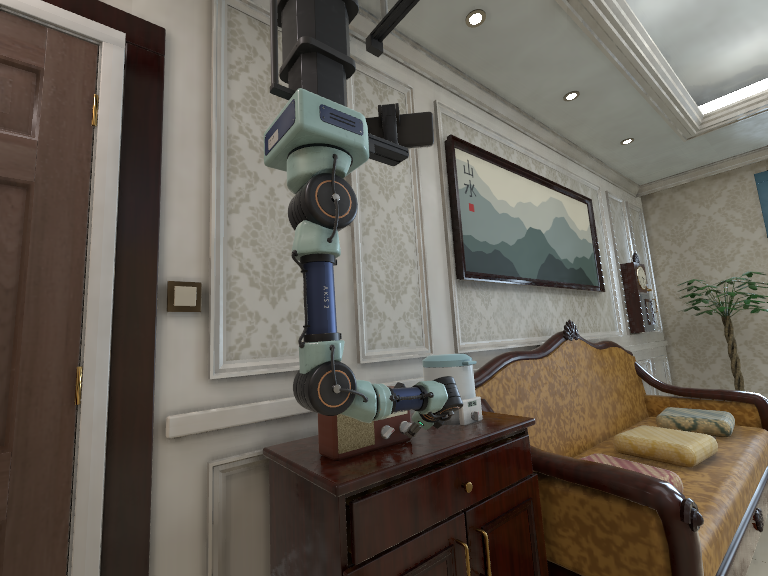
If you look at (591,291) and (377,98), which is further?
(591,291)

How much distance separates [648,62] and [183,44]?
95.51 inches

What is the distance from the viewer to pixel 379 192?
65.20 inches

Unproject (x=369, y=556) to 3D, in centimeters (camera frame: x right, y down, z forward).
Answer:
(-3.3, 61.2, 82.6)

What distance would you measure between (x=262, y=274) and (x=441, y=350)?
36.62 inches

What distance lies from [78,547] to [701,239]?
16.579ft

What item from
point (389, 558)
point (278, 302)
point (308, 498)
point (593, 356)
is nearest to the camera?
point (389, 558)

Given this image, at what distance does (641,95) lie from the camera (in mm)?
2382

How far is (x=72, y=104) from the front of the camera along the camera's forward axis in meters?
0.962

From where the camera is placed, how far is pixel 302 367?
673 mm

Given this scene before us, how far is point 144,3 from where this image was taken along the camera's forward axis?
1.152 m

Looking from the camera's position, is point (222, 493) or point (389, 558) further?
point (222, 493)

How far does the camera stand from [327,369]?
652mm

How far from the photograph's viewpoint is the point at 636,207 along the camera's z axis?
3.982m

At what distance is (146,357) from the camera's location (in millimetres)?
1005

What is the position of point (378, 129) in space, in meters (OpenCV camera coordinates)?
(-0.014, -0.403, 0.921)

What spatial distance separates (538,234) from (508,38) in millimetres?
1172

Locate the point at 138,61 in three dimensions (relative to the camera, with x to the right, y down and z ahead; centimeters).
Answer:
(-74.7, -68.9, 110.3)

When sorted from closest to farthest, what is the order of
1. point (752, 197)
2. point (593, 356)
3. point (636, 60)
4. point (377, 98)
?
point (377, 98) < point (636, 60) < point (593, 356) < point (752, 197)

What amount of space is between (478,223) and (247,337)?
55.37 inches

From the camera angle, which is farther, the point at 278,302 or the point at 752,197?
the point at 752,197

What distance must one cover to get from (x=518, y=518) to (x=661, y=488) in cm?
42.9

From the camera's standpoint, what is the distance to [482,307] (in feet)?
6.588
